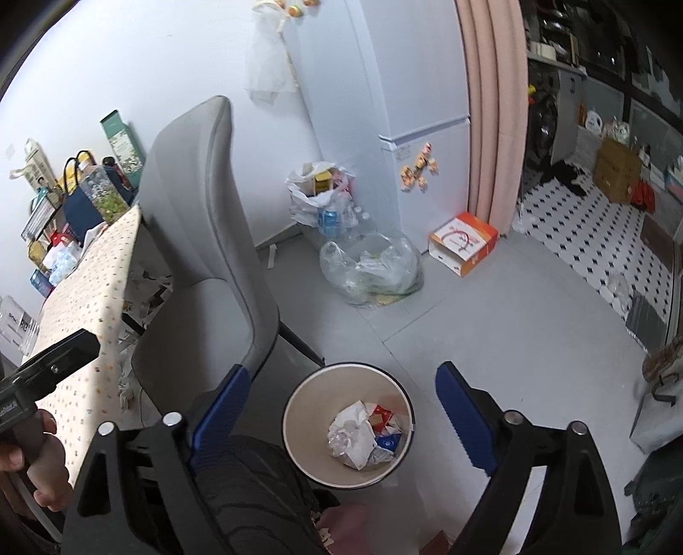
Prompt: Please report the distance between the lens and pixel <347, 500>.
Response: Close to 0.627 m.

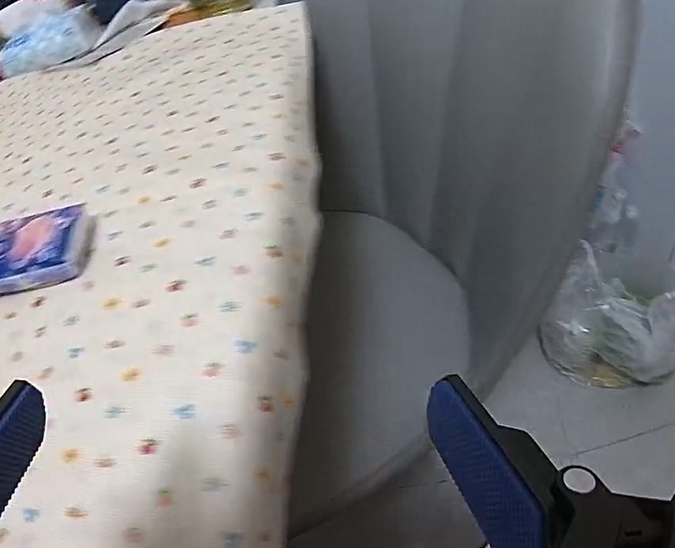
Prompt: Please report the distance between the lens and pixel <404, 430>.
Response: Close to 0.483 m.

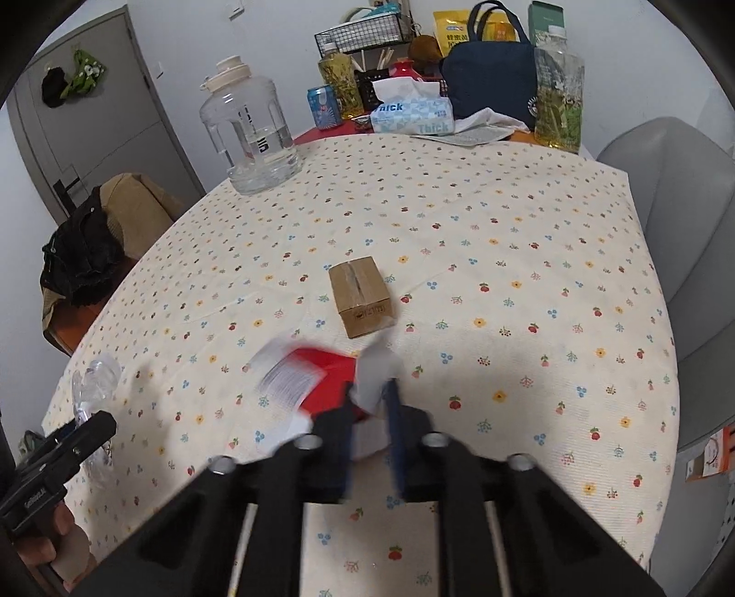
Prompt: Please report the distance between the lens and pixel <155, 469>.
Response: Close to 0.144 m.

